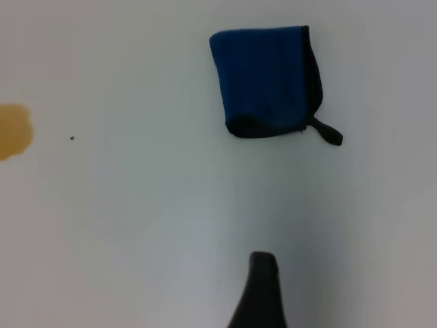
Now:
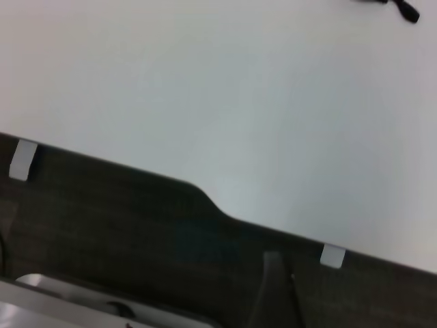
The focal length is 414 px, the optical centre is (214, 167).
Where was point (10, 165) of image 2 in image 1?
out of view
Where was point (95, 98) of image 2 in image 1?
out of view
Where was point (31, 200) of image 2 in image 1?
out of view
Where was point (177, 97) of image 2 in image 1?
[89, 277]
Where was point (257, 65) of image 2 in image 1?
[166, 219]
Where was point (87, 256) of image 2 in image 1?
out of view
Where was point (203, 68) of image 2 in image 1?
[110, 237]
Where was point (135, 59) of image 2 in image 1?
[32, 246]
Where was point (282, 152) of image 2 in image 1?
[216, 311]
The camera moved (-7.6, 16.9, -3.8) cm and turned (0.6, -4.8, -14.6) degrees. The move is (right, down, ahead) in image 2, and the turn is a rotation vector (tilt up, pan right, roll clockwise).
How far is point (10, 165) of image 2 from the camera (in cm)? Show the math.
In image 1: out of view, so can't triangulate
Depth ~ 143.5 cm
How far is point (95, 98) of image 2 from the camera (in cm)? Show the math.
In image 1: out of view, so can't triangulate
Depth ~ 48.8 cm
